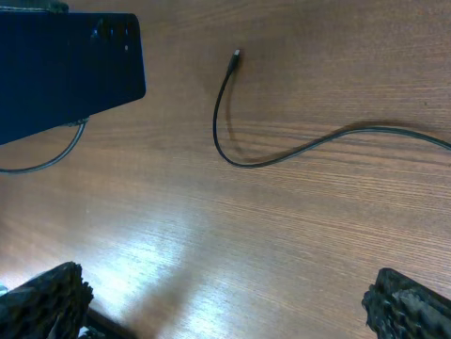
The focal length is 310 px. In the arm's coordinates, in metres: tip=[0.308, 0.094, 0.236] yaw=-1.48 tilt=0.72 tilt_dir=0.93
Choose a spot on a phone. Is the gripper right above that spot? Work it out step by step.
Phone: at (39, 69)
Spot straight below the gripper: (368, 209)
Offset right in the image ~ -0.164 m
Offset up in the image ~ 0.104 m
Image right, in the arm's axes = (cos(yaw), sin(yaw)) = (cos(-1.48), sin(-1.48)) = (0.091, -0.996)
Image up, in the arm's axes = (-sin(yaw), cos(yaw)) = (0.996, 0.091)
Move = offset right * image right + offset up * image up = -0.164 * (0.091, -0.996) + 0.104 * (0.996, 0.091) = (0.089, 0.173) m
Target = tip + move = (0.308, 0.094) + (0.089, 0.173) = (0.397, 0.267) m
Distance to move = sqrt(0.089**2 + 0.173**2) = 0.195 m
Lined up (within 0.02 m)? 0.195 >= 0.02, so no
